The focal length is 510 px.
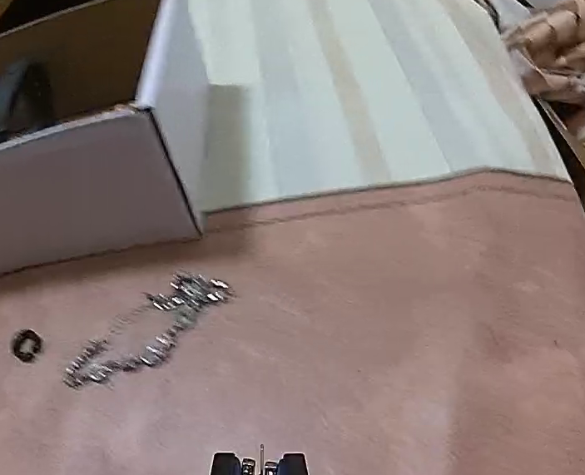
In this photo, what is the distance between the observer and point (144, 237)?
21.4cm

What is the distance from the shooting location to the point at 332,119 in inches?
10.17

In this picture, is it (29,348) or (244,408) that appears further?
(29,348)

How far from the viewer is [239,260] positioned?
20.8 centimetres

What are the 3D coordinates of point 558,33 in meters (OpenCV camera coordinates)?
(0.342, -0.279, 0.567)

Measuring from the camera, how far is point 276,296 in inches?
7.70

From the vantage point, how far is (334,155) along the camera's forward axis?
0.791 feet

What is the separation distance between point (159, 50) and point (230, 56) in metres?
0.129

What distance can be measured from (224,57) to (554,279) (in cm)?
22.9

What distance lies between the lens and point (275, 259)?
207mm

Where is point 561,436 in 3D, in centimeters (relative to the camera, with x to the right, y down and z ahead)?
(9.4, 6.3, 15.0)

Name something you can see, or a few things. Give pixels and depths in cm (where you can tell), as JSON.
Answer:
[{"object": "open white box", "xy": [29, 214], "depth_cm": 19.3}, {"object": "striped cream cloth", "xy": [345, 81], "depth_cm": 27.9}, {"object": "silver chain", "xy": [150, 333]}]

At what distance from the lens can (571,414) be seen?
0.154m

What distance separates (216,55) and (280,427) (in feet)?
0.785

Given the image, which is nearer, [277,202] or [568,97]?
[277,202]

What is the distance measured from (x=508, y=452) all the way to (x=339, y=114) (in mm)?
179

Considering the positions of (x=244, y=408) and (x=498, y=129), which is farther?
(x=498, y=129)

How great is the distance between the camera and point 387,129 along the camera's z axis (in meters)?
0.249
